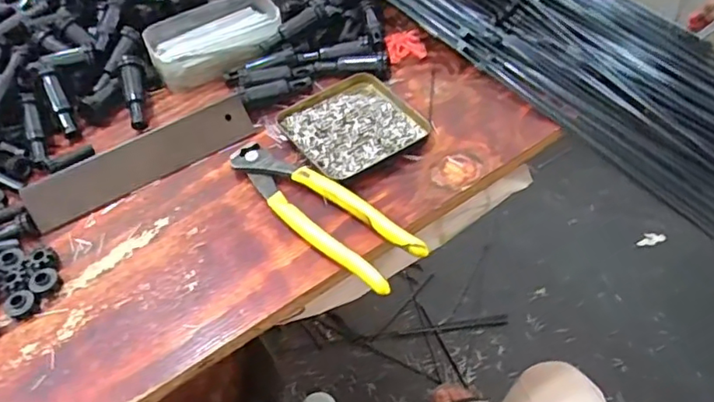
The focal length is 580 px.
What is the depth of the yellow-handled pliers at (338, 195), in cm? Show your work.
Opposite edges: (230, 164), (385, 278)
True size across the line of sight ~ 13.6 cm
Size in the image = sqrt((385 - 230)**2 + (278 - 164)**2) = 192 px
Distance from the camera = focal length * true size / size in the image = 580 * 13.6 / 192 = 41.1 cm
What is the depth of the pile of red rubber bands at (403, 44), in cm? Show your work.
Opposite edges: (387, 52), (425, 44)
True size across the line of sight ~ 3.5 cm
Size in the image = sqrt((425 - 387)**2 + (52 - 44)**2) = 39 px
Distance from the camera = focal length * true size / size in the image = 580 * 3.5 / 39 = 52.1 cm
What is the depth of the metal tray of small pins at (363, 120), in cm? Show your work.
Opposite edges: (276, 117), (432, 129)
True size across the line of sight ~ 12.6 cm
Size in the image = sqrt((432 - 276)**2 + (129 - 117)**2) = 156 px
Distance from the camera = focal length * true size / size in the image = 580 * 12.6 / 156 = 46.8 cm
